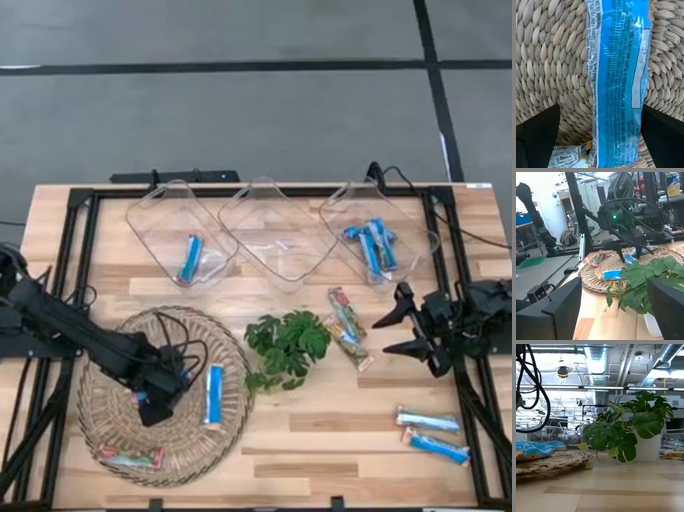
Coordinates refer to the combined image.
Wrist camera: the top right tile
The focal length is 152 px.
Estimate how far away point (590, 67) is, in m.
0.084
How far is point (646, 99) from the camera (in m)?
0.104
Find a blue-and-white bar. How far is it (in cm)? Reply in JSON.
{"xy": [617, 55], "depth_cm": 7.9}
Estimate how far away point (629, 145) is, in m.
0.096
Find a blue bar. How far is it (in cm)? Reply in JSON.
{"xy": [598, 116], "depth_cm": 8.8}
